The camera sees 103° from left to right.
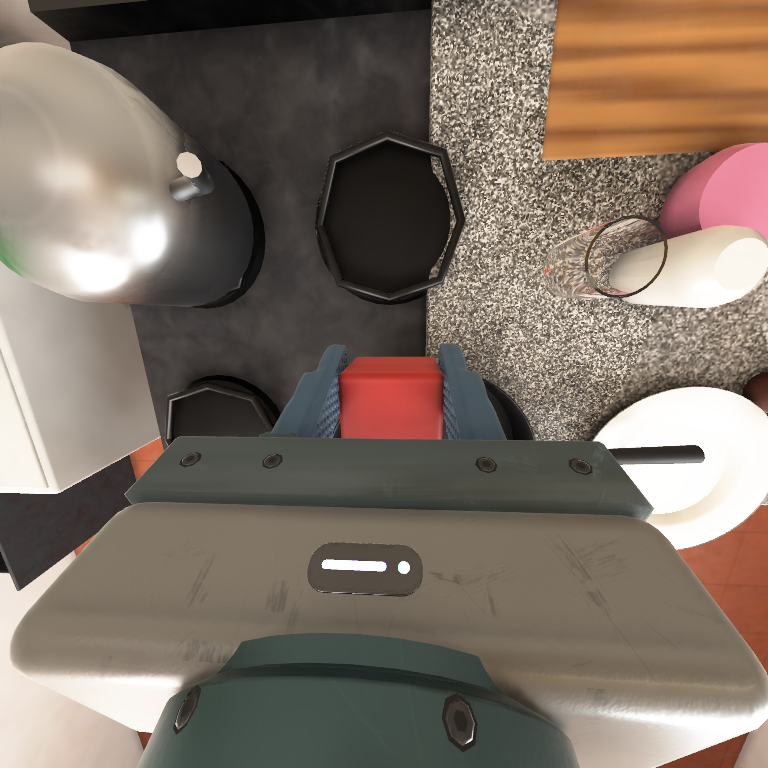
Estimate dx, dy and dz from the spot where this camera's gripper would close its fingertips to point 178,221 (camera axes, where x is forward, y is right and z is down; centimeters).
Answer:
(10.4, -18.6, -13.1)

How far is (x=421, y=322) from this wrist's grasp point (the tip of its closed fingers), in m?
0.28

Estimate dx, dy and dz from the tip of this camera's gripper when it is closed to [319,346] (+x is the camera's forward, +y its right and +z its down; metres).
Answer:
(0.286, -0.100, -0.043)

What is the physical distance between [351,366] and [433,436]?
0.172ft

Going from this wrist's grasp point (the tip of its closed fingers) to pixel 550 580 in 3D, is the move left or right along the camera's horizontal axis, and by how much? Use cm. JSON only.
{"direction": "right", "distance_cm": 2.2}

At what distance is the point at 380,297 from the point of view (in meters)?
0.40

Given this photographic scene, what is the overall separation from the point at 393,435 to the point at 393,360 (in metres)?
0.04

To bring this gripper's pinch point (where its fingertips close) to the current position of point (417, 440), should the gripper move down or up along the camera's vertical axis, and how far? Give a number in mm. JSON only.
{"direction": "down", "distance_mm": 27}

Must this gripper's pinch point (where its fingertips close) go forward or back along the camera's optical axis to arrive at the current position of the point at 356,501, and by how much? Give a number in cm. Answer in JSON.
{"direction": "back", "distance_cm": 10.0}

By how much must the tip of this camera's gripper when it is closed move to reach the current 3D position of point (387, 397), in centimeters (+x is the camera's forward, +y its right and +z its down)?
(-2.7, -0.3, 1.9)

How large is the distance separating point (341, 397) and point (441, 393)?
0.04 metres

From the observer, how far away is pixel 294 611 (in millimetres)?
46

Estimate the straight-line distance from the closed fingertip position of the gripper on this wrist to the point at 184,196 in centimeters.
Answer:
24.2

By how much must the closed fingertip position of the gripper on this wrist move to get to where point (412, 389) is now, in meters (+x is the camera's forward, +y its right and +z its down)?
(-0.029, 0.008, 0.015)

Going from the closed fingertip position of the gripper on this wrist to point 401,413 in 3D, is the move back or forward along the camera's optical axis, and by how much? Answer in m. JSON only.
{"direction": "back", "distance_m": 0.026}

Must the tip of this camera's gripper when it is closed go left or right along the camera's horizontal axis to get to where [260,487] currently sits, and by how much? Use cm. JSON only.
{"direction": "left", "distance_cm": 3.2}

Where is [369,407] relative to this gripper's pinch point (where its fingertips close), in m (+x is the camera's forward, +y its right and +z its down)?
(-0.025, -0.011, 0.023)

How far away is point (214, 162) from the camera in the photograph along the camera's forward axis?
33.0 centimetres

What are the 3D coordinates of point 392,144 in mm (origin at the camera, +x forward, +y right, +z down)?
(365, 10, -288)

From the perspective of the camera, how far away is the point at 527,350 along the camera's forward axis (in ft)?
1.36
